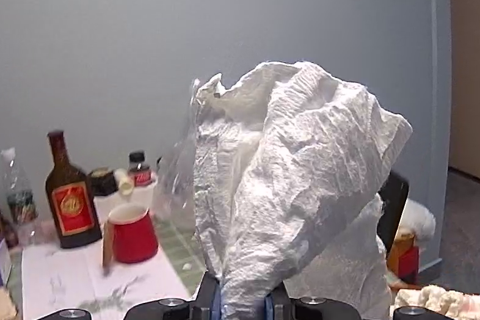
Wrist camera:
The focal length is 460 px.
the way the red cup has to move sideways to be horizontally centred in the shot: right.
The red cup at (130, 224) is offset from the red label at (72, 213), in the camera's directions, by 14.6 cm to the right, 1.1 cm down and 7.6 cm back.
